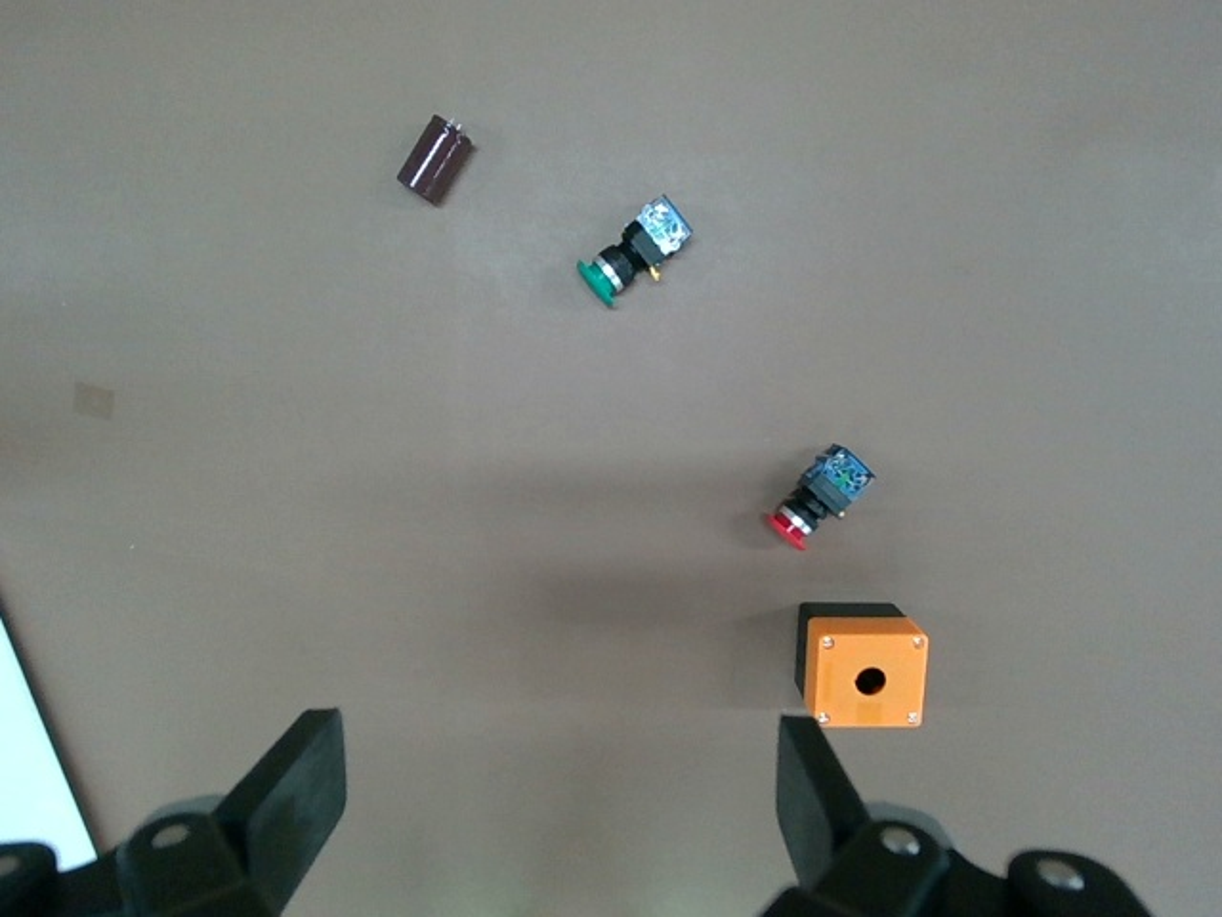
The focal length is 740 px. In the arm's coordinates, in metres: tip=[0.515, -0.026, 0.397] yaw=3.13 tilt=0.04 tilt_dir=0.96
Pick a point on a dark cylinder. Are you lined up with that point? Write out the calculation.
Dark cylinder: at (443, 148)
Where the gripper would land: (607, 463)
Offset right in the image ~ -0.109 m
Offset up in the image ~ 0.222 m
Image right, in the arm's axes = (cos(yaw), sin(yaw)) = (cos(3.13), sin(3.13)) = (-1.000, 0.012)
Image up, in the arm's axes = (-sin(yaw), cos(yaw)) = (-0.012, -1.000)
Move = offset right * image right + offset up * image up = -0.109 * (-1.000, 0.012) + 0.222 * (-0.012, -1.000) = (0.106, -0.223) m
New position = tip + move = (0.515, -0.026) + (0.106, -0.223) = (0.621, -0.249) m
Length of the move = sqrt(0.106**2 + (-0.223)**2) = 0.247 m
Lined up (within 0.02 m)? 0.247 >= 0.02, so no
